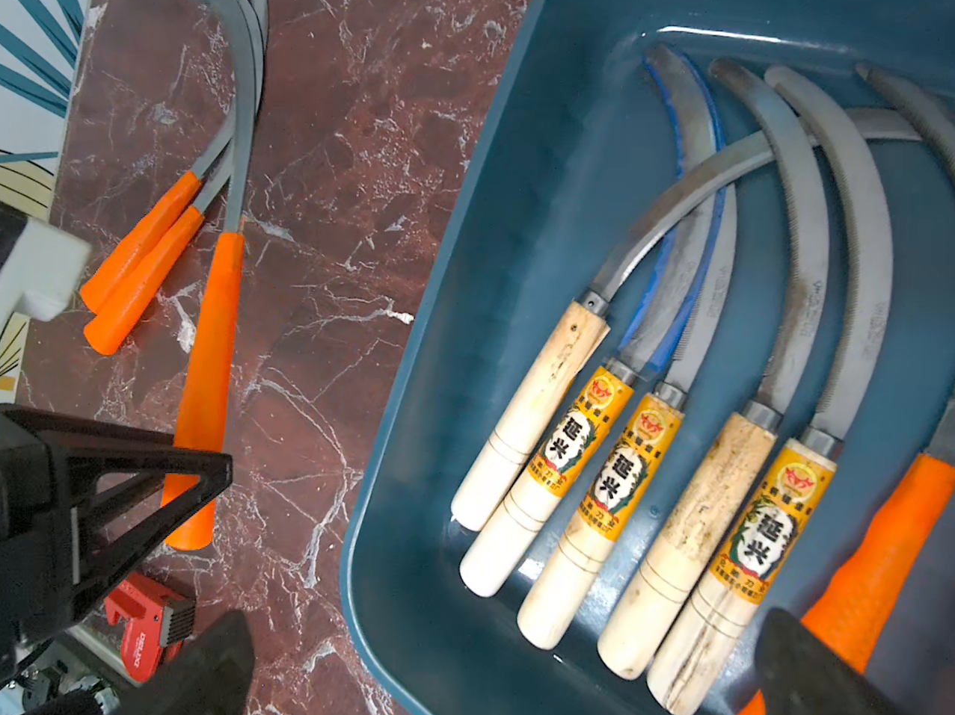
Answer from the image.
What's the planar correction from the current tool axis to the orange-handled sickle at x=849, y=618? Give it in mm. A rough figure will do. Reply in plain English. It's 146 millimetres to the right and 102 millimetres down.
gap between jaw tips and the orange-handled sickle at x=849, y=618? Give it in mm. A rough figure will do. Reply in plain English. Approximately 196 millimetres.
